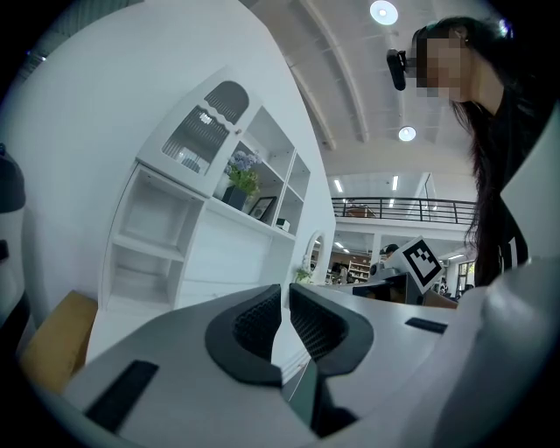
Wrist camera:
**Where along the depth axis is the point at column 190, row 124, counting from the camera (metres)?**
Estimated at 0.370 metres.

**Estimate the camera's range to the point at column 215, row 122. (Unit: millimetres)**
It's 443 millimetres away.

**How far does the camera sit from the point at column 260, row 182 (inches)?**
The camera is 36.3 inches from the point at column 260, row 182.

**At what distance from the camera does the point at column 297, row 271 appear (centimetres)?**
Roughly 148.4 centimetres.

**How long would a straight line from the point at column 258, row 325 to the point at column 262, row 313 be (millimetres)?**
Just about 8 millimetres.

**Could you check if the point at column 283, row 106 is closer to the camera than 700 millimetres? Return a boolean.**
false

